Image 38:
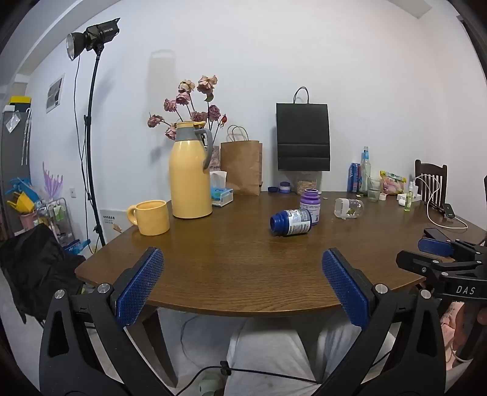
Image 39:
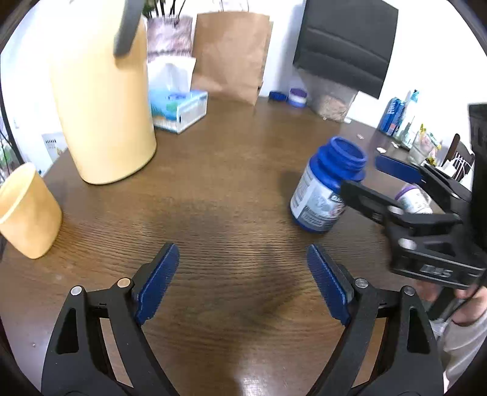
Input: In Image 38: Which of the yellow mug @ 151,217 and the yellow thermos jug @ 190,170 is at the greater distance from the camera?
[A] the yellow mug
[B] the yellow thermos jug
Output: B
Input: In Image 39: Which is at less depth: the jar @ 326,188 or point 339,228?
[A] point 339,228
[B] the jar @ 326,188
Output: B
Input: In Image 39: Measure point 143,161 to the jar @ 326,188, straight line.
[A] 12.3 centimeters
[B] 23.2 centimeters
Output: B
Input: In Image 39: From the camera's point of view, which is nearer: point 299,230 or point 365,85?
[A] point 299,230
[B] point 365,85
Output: A
